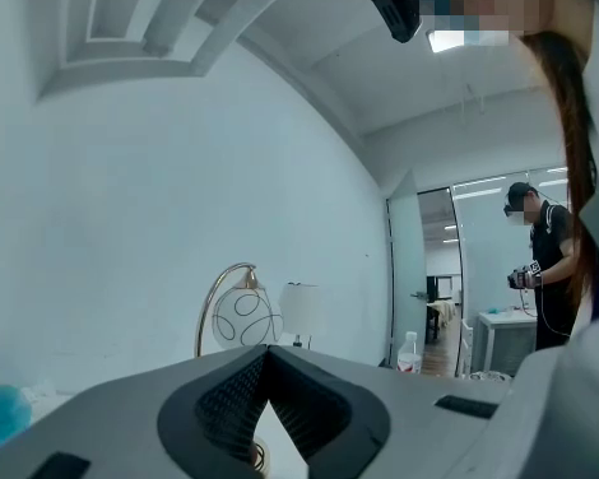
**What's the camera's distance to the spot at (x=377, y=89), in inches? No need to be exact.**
79 inches

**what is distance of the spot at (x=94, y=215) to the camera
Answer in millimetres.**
340 millimetres

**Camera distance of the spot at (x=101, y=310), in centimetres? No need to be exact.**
33 centimetres

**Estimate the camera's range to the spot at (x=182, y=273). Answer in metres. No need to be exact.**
0.53 metres

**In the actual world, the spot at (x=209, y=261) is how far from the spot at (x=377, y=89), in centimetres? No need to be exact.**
269 centimetres

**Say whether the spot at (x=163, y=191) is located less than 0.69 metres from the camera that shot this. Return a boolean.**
True

